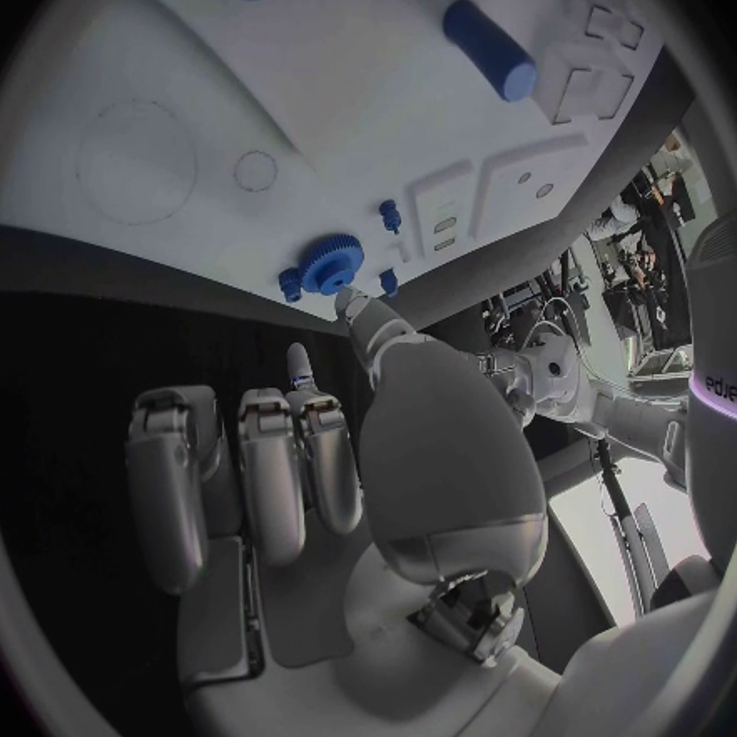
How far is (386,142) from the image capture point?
0.331ft

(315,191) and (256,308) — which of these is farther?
(256,308)

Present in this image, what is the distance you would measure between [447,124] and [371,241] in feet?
0.348

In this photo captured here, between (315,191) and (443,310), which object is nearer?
(315,191)

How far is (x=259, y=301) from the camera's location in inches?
8.56

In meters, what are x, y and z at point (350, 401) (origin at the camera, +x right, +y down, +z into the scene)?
(-0.080, 0.117, 0.977)

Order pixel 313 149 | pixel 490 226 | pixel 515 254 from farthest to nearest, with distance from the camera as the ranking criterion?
pixel 515 254
pixel 490 226
pixel 313 149

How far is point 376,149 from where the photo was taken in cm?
10.4

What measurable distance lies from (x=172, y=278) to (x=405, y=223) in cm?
19.4

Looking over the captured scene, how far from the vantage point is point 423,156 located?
117 millimetres

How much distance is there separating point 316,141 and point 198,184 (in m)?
0.062

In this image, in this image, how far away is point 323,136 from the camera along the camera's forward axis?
0.085 meters

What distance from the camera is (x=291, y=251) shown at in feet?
0.533

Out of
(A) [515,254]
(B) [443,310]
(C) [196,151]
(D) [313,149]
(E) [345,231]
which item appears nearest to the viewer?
(C) [196,151]

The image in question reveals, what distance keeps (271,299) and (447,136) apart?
20.3 cm

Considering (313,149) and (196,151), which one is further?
(313,149)

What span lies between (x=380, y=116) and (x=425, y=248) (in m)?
0.149

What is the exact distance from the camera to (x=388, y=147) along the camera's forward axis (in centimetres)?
10.4

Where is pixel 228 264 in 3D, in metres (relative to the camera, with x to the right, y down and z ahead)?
(-0.104, -0.061, 0.141)

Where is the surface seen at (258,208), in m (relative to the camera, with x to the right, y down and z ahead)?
(-0.066, -0.077, 0.112)

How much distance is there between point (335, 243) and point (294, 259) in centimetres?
3.7

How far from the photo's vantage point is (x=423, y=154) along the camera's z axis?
11.6 centimetres

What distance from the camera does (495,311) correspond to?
1466 mm
